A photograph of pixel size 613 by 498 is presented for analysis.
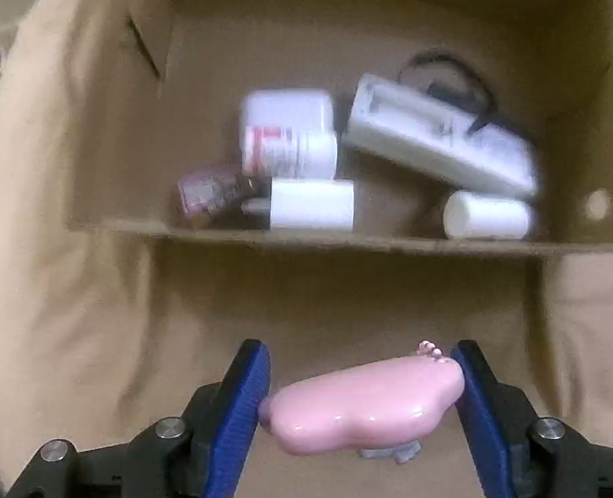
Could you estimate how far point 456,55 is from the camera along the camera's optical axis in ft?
0.773

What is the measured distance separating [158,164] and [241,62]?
0.075m

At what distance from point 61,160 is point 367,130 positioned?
0.604 feet

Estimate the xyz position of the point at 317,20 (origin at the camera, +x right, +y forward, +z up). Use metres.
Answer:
(0.003, 0.225, 0.139)

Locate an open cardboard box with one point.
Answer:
(364,239)

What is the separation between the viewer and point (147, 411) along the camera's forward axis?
0.599ft

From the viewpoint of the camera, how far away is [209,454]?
0.243 ft

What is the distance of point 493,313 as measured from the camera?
214 mm

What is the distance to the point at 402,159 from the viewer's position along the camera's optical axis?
0.721 feet

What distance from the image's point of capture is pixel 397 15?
23.1cm

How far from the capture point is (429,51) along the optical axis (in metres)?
0.233

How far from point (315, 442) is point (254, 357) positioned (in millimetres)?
30

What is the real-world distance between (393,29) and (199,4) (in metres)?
0.124

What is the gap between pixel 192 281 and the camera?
0.671 feet

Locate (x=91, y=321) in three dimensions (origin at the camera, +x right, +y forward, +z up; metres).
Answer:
(-0.113, 0.193, -0.037)

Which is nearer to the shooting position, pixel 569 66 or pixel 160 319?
pixel 160 319

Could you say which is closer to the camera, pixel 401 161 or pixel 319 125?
pixel 319 125
